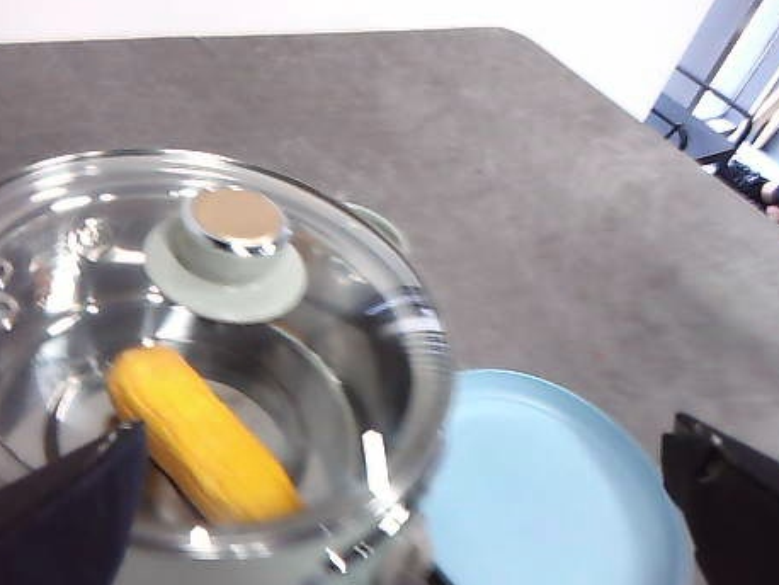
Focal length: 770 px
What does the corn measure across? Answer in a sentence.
To fit around the corn, the fingers should spread 1.6 in.
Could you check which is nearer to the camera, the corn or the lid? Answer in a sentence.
Weighing the corn against the lid for camera distance, the nearer is the corn.
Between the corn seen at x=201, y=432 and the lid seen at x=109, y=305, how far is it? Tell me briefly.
Straight-line distance, the lid to the corn: 5.0 in.
